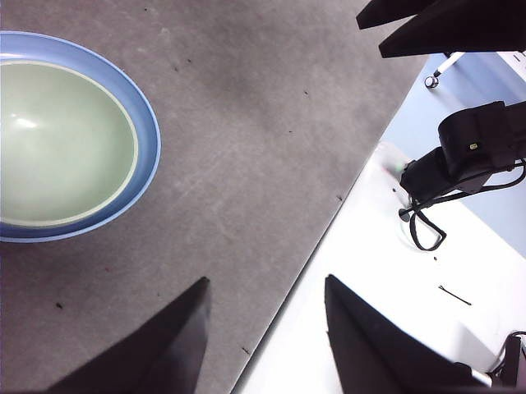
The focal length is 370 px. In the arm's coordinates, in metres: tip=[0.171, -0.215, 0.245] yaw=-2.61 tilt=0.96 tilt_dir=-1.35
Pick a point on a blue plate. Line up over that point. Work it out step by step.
Blue plate: at (19, 45)
Where the gripper would land: (161, 367)
Offset right in the image: about -0.164 m
Offset up in the image: about 0.242 m
Image right, in the arm's axes = (cos(yaw), sin(yaw)) = (cos(-2.61), sin(-2.61)) = (-0.862, -0.507)
Image up, in the arm's axes = (-sin(yaw), cos(yaw)) = (0.507, -0.862)
Move = offset right * image right + offset up * image up = -0.164 * (-0.862, -0.507) + 0.242 * (0.507, -0.862) = (0.264, -0.125) m
Target = tip + move = (0.171, -0.215) + (0.264, -0.125) = (0.435, -0.340) m
Distance to move = sqrt(0.264^2 + (-0.125)^2) = 0.292 m
Lined up to begin with (within 0.02 m)? 0.292 >= 0.02, so no
